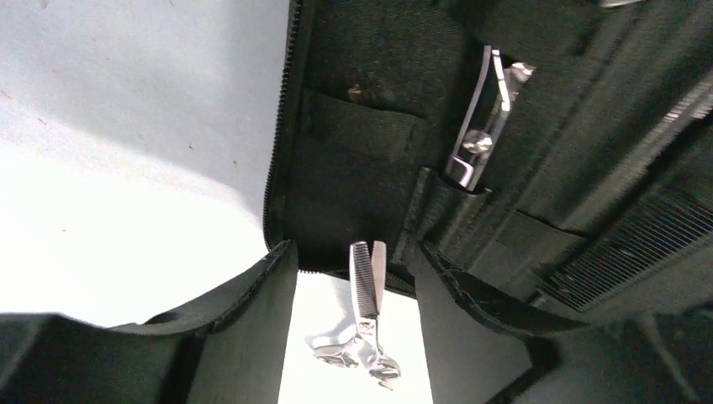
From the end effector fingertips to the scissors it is 0.5 inches.
